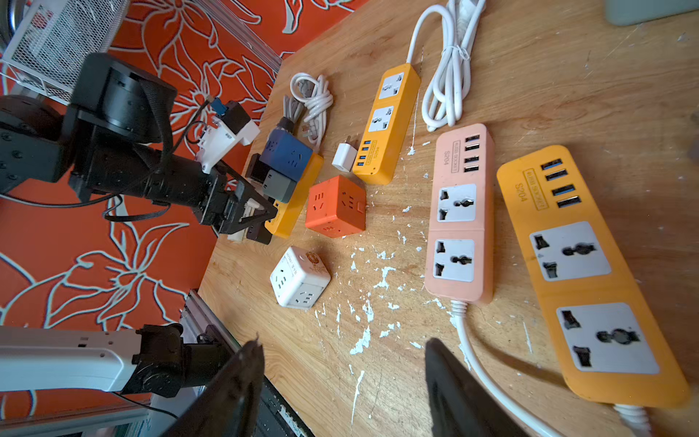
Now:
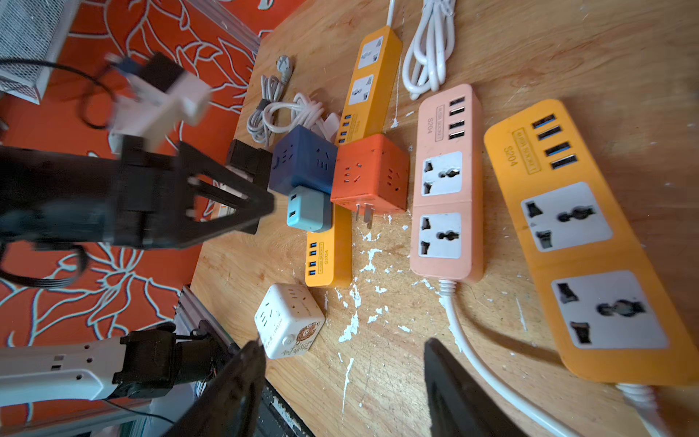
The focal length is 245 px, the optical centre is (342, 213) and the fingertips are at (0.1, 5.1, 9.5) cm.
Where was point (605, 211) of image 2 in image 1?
[605, 249]
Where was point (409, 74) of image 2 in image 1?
[427, 108]
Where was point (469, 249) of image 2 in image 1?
[481, 274]
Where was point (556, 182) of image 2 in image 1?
[561, 219]
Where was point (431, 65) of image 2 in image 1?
[448, 103]
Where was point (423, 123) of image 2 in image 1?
[440, 155]
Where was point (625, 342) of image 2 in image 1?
[621, 367]
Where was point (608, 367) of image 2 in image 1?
[607, 389]
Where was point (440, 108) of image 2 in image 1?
[456, 143]
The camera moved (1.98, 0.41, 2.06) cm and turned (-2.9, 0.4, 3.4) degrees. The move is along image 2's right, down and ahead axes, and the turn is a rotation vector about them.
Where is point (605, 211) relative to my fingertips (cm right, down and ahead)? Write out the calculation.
Same point in image 1: (605, 249)
Lens distortion: small, but non-square pixels can throw off triangulation
Depth ≈ 13.5 cm
Right of the camera = (x - centre x) * depth / focal length = (605 - 342) * 13.5 / 245 = 14.5 cm
Down from the camera = (y - centre y) * depth / focal length = (211 - 213) * 13.5 / 245 = -0.1 cm
Offset = (right, down, depth) - fingertips = (14.5, -0.1, 13.5) - (0.1, 5.1, 9.5) = (14.4, -5.2, 4.0) cm
Is that point where the fingertips would close? no
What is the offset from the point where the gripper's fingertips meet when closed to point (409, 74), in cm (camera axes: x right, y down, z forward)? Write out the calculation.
Same point in image 1: (427, 108)
Lens distortion: small
With the camera's turn undone = (427, 108) rotated by (2.9, -0.4, -3.4) degrees = (420, 88)
Disparity in y = 88 - 74 = 14 px
Pixels from centre = 88 - 213 = -125 px
Depth = (focal length * move down - pixels from centre * move ahead) / disparity = (245 * 0.41 - (-125) * 2.06) / 14 = (100.45 - (-257.5)) / 14 = 357.95 / 14 = 25.6 cm
Right of the camera ≈ 7.1 cm
Down from the camera ≈ -13.6 cm
Offset = (right, down, depth) - fingertips = (7.1, -13.6, 25.6) - (0.1, 5.1, 9.5) = (7.0, -18.7, 16.1) cm
Is that point where the fingertips would close? no
